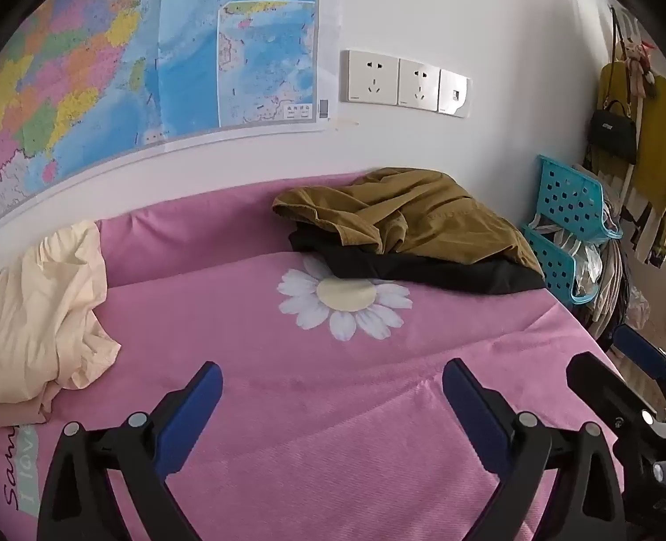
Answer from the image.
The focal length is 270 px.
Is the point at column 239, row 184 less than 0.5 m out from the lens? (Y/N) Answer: Y.
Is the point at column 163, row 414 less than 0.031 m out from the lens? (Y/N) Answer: N.
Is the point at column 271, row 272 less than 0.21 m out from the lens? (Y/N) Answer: N.
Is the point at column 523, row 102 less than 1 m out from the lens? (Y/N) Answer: Y.
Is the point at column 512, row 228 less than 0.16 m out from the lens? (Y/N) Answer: N.
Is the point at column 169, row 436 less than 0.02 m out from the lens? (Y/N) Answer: N.
